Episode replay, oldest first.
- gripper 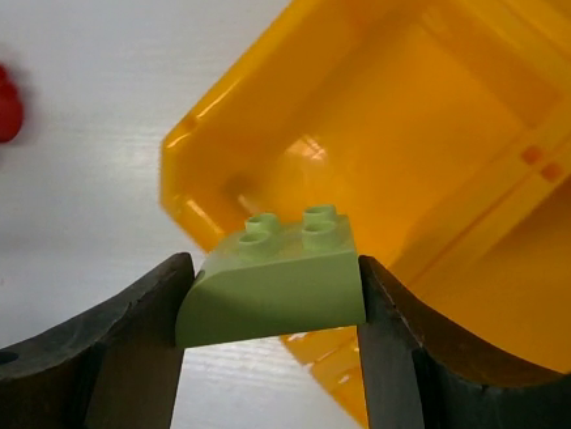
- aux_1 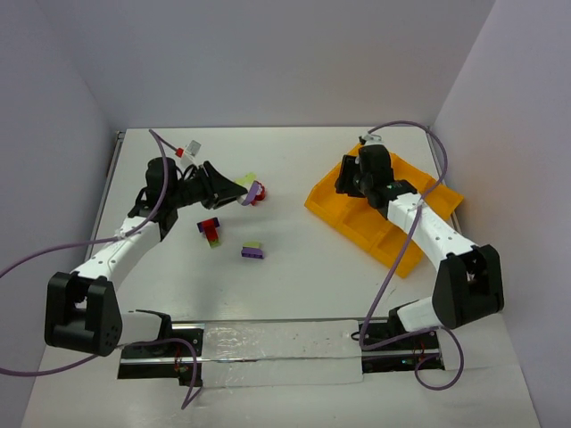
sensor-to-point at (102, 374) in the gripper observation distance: 84 millimeters
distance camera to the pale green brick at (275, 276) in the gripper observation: 120 millimeters
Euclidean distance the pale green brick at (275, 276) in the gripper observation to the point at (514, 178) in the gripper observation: 119 millimeters
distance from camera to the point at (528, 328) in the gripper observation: 260 millimeters
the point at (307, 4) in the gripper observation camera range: 211 millimeters
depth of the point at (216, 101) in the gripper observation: 223 millimeters
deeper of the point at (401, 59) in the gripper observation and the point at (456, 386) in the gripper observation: the point at (401, 59) in the gripper observation
